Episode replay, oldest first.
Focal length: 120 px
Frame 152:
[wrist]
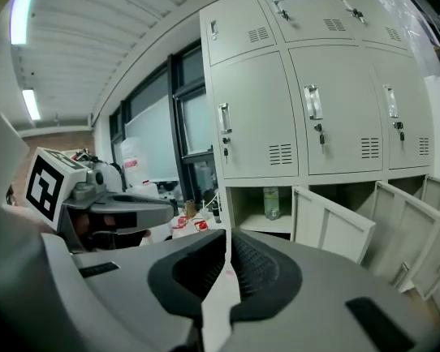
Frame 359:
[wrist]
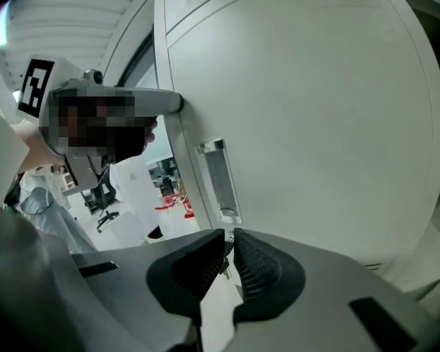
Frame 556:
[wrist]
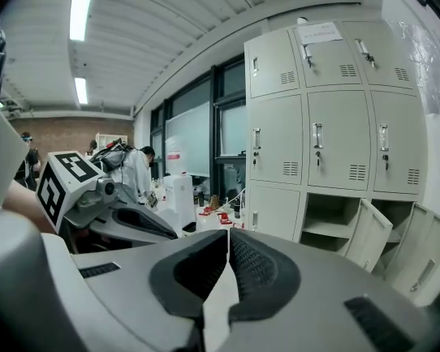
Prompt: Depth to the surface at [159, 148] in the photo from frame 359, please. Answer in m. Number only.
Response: 1.5

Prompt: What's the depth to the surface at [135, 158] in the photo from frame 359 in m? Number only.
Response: 1.0

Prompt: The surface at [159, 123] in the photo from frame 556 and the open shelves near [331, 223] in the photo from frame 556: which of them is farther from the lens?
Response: surface at [159, 123] in the photo from frame 556

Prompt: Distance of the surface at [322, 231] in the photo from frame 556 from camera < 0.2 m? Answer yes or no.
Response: No

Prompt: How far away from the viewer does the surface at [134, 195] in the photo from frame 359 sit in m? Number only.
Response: 1.0

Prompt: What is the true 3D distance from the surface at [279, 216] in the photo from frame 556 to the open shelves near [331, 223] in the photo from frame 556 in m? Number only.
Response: 0.3

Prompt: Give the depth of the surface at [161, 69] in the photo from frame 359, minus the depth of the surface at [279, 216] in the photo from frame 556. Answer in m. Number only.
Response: -0.5

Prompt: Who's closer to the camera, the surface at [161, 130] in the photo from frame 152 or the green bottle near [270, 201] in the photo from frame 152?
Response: green bottle near [270, 201] in the photo from frame 152

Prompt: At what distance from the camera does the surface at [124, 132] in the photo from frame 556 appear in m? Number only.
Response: 3.5

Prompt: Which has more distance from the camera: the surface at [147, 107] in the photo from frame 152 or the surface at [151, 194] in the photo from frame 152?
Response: surface at [147, 107] in the photo from frame 152

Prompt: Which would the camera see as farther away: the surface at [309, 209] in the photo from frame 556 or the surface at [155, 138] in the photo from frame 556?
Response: surface at [155, 138] in the photo from frame 556

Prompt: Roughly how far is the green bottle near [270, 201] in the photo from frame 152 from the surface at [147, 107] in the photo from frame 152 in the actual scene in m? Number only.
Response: 2.4

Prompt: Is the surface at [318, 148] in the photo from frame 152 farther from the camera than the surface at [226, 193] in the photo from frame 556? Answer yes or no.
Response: No

